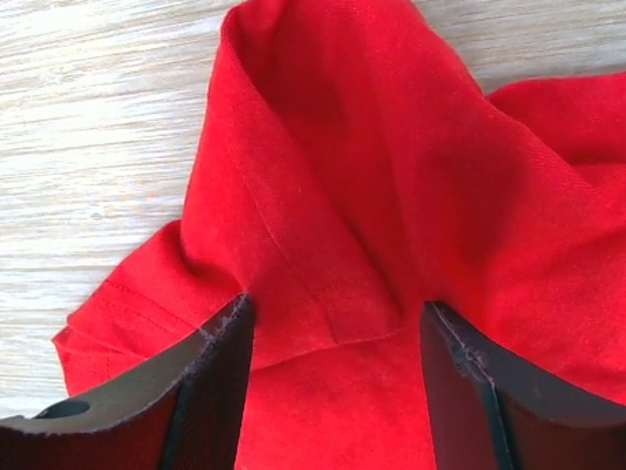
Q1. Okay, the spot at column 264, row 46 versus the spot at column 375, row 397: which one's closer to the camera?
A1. The spot at column 264, row 46.

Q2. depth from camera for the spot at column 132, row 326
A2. ~18.8 centimetres.

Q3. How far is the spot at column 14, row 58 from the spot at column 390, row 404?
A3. ~16.9 centimetres.

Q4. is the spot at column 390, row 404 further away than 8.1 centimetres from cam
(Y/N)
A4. Y.

